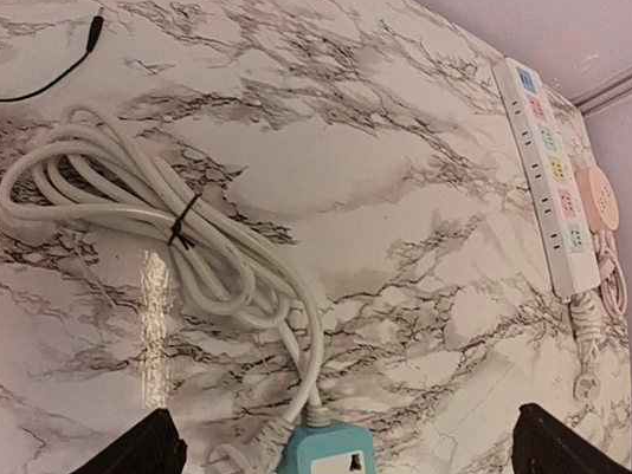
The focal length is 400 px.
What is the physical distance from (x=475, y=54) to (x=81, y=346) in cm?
50.5

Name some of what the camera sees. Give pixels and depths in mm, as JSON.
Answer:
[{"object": "round pink socket", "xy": [601, 196], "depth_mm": 467}, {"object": "thin black lead", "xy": [95, 36], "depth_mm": 220}]

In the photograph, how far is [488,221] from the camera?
0.356 metres

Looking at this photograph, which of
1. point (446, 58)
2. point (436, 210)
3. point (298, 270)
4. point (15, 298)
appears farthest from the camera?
point (446, 58)

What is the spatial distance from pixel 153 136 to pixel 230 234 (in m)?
0.087

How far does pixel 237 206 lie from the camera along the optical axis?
0.244 metres

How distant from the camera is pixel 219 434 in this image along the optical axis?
201mm

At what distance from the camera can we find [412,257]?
29.9cm

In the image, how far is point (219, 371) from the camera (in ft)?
0.695

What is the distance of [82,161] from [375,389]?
0.230 metres

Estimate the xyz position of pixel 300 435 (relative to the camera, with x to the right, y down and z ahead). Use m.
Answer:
(-0.010, 0.106, 0.195)

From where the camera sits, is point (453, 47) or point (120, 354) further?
point (453, 47)

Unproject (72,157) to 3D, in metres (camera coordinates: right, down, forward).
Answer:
(-0.137, -0.043, 0.193)

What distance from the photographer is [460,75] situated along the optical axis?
40.9cm

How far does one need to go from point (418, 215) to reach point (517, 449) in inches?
9.52

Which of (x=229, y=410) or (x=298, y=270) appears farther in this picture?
(x=298, y=270)

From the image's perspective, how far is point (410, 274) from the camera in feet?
0.964

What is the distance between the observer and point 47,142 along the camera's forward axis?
0.192 metres
